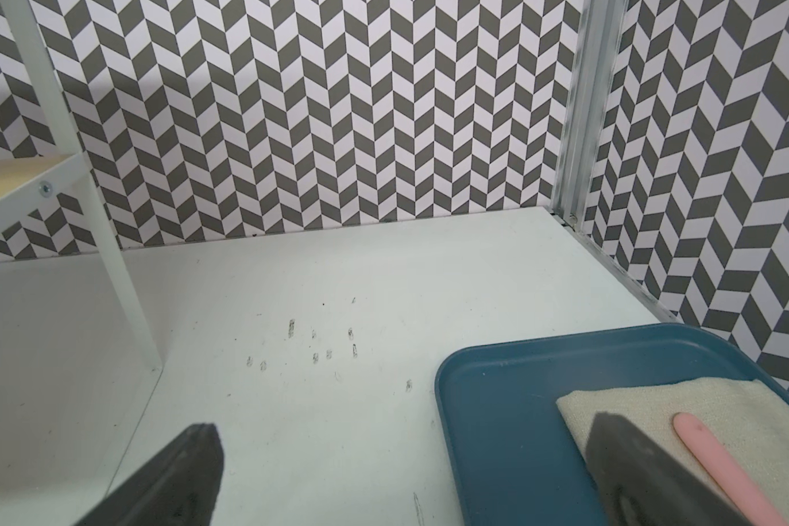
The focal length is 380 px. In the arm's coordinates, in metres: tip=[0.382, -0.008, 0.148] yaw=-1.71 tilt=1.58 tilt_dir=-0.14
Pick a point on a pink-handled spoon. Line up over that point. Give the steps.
Pink-handled spoon: at (718, 460)
Spot straight below the gripper: below the picture
Offset right in the picture ≈ 0.181 m
Offset up in the picture ≈ 0.069 m
Picture right, in the arm's axes = (cos(yaw), sin(yaw)) = (cos(-1.71), sin(-1.71)) = (-0.139, -0.990)
Picture up, in the arm's axes = (-sin(yaw), cos(yaw)) = (0.990, -0.139)
Move = offset right × picture right + offset up × picture up = 0.181 × (-0.139, -0.990) + 0.069 × (0.990, -0.139) = (0.043, -0.189) m
Target = tip + move = (0.382, -0.008) + (0.043, -0.189) = (0.425, -0.197) m
Length of the move = √(0.043² + (-0.189)²) = 0.194 m
Lined up already (within 0.02 m)? 0.194 ≥ 0.02, so no
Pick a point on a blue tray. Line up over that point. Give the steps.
Blue tray: at (486, 389)
Spot straight below the gripper: below the picture
Offset right in the picture ≈ 0.074 m
Offset up in the picture ≈ 0.130 m
Picture right, in the arm's axes = (cos(yaw), sin(yaw)) = (cos(-1.71), sin(-1.71)) = (-0.139, -0.990)
Picture up, in the arm's axes = (-sin(yaw), cos(yaw)) = (0.990, -0.139)
Move = offset right × picture right + offset up × picture up = 0.074 × (-0.139, -0.990) + 0.130 × (0.990, -0.139) = (0.118, -0.091) m
Target = tip + move = (0.382, -0.008) + (0.118, -0.091) = (0.500, -0.099) m
Length of the move = √(0.118² + (-0.091)²) = 0.149 m
Lined up already (within 0.02 m)? 0.149 ≥ 0.02, so no
